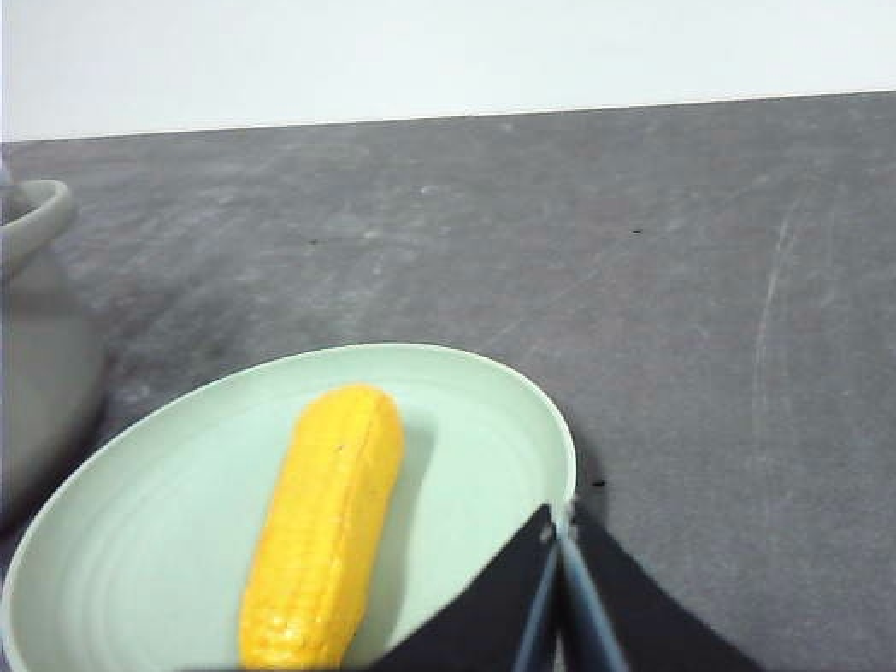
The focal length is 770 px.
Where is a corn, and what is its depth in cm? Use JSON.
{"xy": [305, 594], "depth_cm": 23.4}
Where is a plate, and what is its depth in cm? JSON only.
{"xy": [127, 577], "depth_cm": 28.8}
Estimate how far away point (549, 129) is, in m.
0.72
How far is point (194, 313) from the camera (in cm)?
47.5
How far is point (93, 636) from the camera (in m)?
0.26
